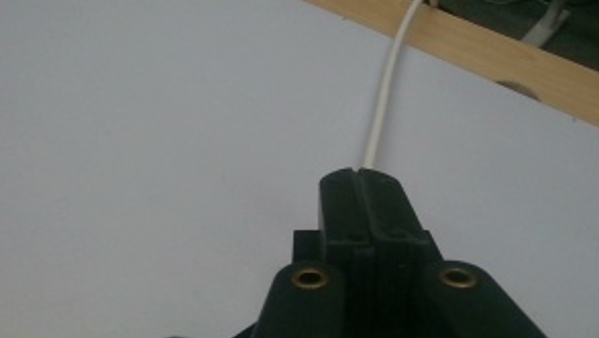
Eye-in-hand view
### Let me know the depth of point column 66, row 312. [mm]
219 millimetres.

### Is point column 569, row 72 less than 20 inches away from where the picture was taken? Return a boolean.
True

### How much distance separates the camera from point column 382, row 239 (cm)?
7.6 centimetres.

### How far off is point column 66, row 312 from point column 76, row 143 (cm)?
11.7 centimetres.

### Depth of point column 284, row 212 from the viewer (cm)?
25.9 centimetres.

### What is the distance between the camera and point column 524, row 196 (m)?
0.270 metres.

